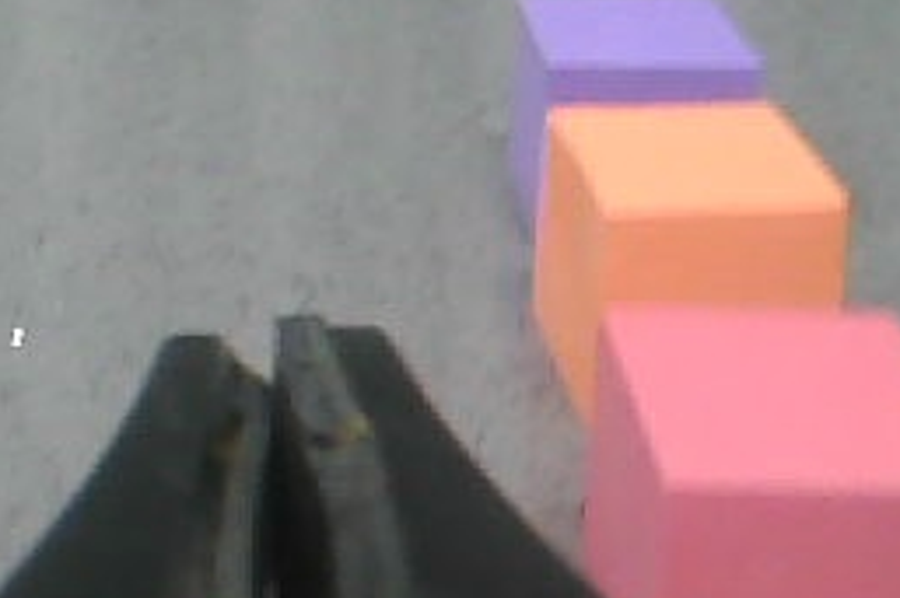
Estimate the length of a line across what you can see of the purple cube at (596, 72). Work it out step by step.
Real span ≈ 7.2 cm
Opposite edges: (511, 122), (717, 2)
Apparent span = √((717 - 511)² + (122 - 2)²) = 238 px
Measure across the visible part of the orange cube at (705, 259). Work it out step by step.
Real span ≈ 7.9 cm
Opposite edges: (536, 263), (844, 256)
Apparent span = √((844 - 536)² + (263 - 256)²) = 308 px
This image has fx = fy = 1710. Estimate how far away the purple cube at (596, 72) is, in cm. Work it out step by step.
Distance from the camera = focal length × real span / apparent span = 1710 × 7.2 / 238 = 51.7 cm
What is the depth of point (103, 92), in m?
0.604
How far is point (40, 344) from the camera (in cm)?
45.0
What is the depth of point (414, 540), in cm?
8.7
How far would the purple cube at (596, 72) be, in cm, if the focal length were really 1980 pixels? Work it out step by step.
Distance from the camera = focal length × real span / apparent span = 1980 × 7.2 / 238 = 59.9 cm
